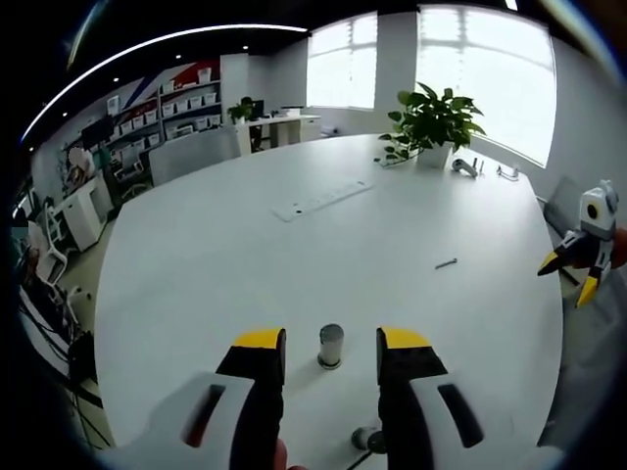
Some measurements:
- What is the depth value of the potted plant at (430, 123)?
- The camera is 24.8 inches from the potted plant at (430, 123).
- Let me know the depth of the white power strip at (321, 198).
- The camera is 18.6 inches from the white power strip at (321, 198).
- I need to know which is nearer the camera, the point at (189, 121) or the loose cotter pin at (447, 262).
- Should be the loose cotter pin at (447, 262).
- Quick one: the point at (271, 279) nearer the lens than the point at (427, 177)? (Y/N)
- Y
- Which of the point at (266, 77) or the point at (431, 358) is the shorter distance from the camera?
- The point at (431, 358) is in front.
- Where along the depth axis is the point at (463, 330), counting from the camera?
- The point at (463, 330) sits about 8.1 inches away.
